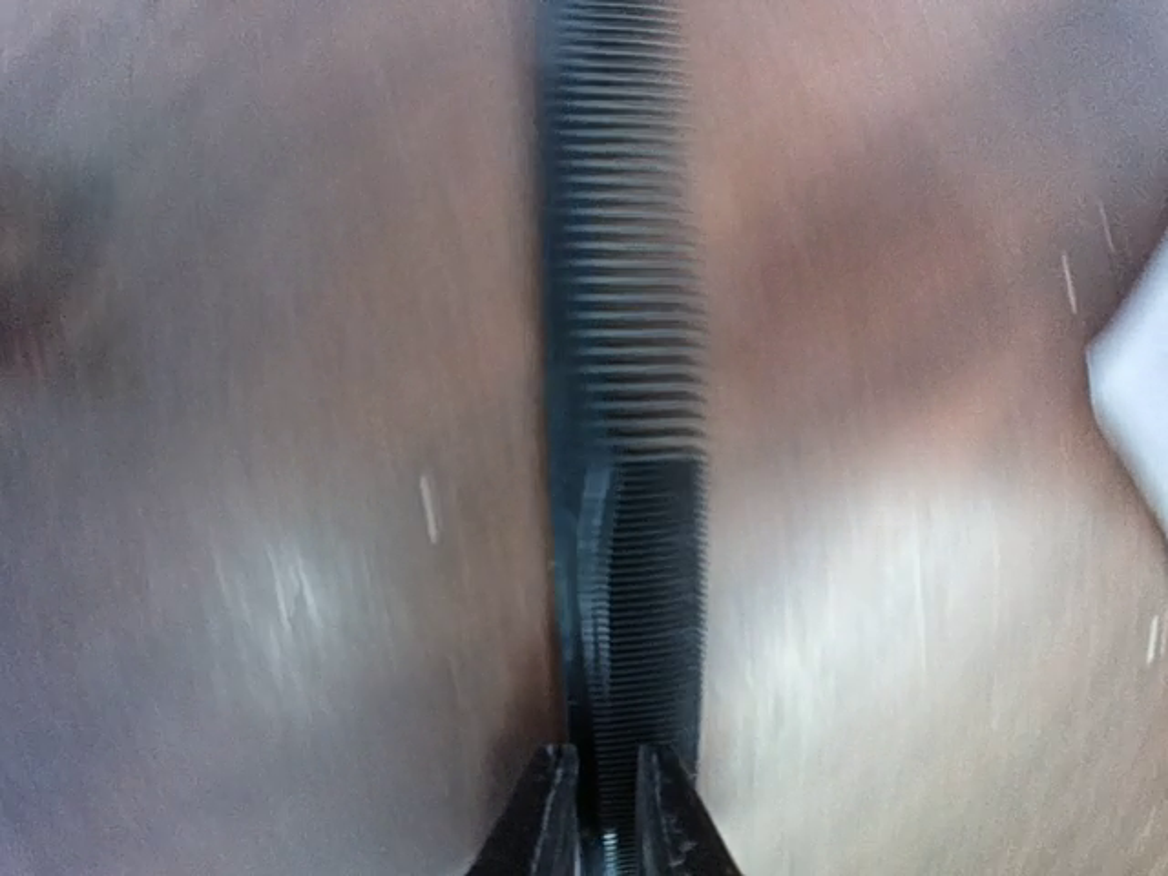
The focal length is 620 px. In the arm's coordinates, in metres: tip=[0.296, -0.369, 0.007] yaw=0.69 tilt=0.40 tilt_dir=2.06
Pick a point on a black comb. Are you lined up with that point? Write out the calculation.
Black comb: at (623, 302)
Where the gripper would land: (606, 774)
Gap right in the image: about 0.001 m
Gap up in the image: about 0.075 m
Image right, in the arm's axes = (cos(yaw), sin(yaw)) = (cos(0.69), sin(0.69)) = (0.771, 0.637)
Image up, in the arm's axes = (-sin(yaw), cos(yaw)) = (-0.637, 0.771)
Move = gap right * image right + gap up * image up = 0.001 * (0.771, 0.637) + 0.075 * (-0.637, 0.771) = (-0.047, 0.058) m
New position = tip + move = (0.296, -0.369) + (-0.047, 0.058) = (0.249, -0.311) m
Distance to move = sqrt((-0.047)^2 + 0.058^2) = 0.075 m
Lined up (within 0.02 m)? 0.075 >= 0.02, so no
